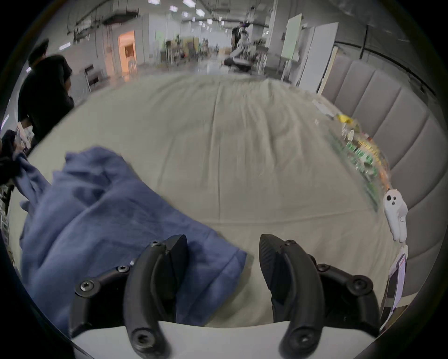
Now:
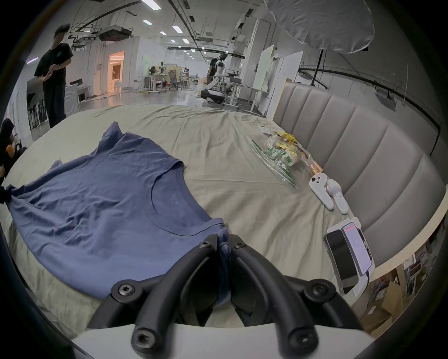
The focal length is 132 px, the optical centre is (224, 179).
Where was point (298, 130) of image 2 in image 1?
[361, 115]
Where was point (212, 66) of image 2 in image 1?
[235, 35]
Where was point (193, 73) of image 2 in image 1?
[212, 44]
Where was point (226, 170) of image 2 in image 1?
[313, 191]
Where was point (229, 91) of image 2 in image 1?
[255, 60]
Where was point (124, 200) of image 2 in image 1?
hidden
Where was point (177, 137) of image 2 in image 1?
[213, 117]
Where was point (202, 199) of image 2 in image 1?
hidden
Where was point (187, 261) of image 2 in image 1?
on the gripper
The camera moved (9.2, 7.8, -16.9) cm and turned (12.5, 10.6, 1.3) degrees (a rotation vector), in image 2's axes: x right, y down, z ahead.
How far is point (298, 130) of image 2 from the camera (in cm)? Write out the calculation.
In image 1: (361, 115)
Lens distortion: too large to triangulate
Depth by eye ~ 64.7 cm
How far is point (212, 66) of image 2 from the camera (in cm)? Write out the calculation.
In image 1: (235, 35)
Lens distortion: too large to triangulate
Depth by eye ~ 299.6 cm
